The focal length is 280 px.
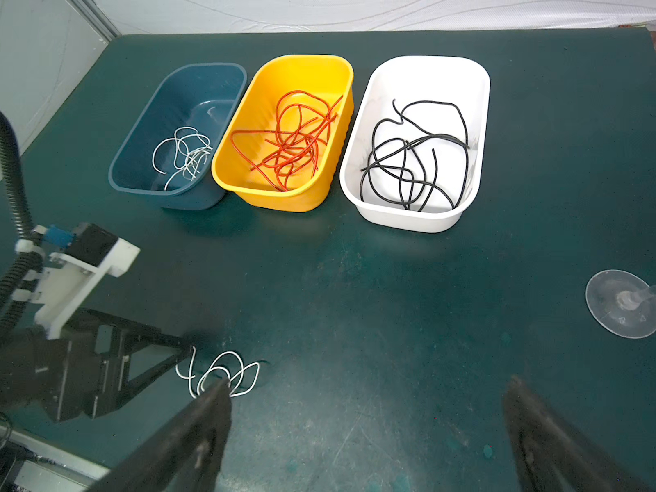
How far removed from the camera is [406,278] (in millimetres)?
332

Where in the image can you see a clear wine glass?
(625, 302)

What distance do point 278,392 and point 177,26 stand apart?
80.2cm

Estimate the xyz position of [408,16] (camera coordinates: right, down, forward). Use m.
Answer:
(0.156, -0.418, 0.505)

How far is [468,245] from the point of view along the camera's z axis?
1.064 ft

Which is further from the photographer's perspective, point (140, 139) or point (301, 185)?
point (140, 139)

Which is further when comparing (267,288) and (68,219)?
(68,219)

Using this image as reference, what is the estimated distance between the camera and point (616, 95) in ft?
1.11

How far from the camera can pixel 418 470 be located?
262mm

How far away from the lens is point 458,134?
0.38 m

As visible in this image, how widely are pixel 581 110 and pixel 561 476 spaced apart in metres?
0.48

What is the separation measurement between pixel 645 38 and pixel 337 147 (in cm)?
52.0

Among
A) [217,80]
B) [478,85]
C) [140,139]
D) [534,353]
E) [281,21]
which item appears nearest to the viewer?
[534,353]

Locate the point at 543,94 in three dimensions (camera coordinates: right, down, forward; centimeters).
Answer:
(32.9, -21.7, 37.1)

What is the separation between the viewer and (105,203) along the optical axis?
0.53 meters

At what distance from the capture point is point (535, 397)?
0.246 ft

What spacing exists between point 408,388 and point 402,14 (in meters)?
0.61

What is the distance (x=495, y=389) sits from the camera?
0.27 meters
